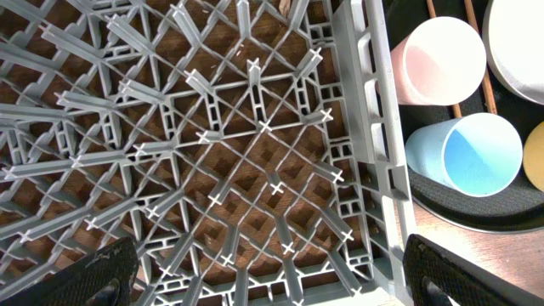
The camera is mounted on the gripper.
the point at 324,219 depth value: 31 centimeters
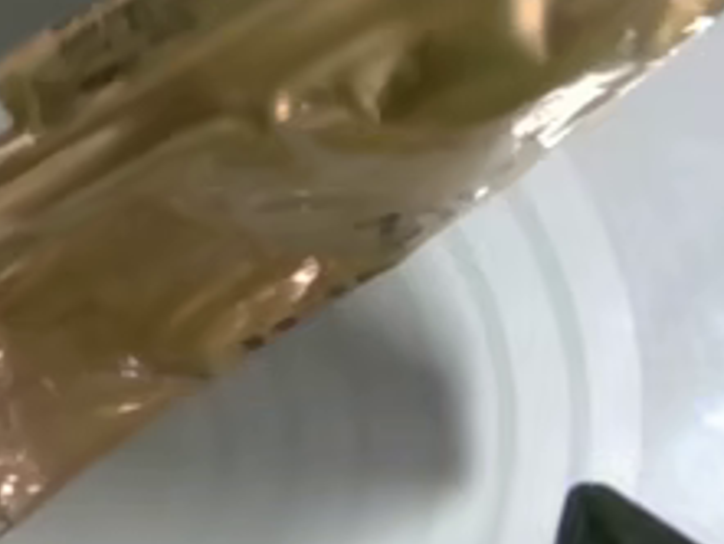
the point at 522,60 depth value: 8 centimeters
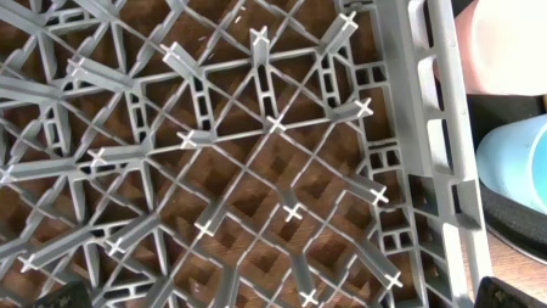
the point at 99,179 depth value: 31 centimeters
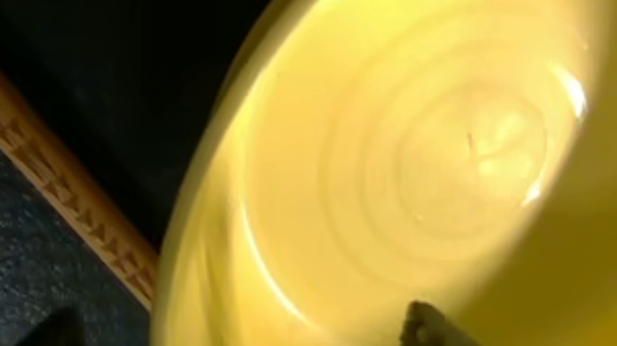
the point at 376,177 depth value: 12 centimeters
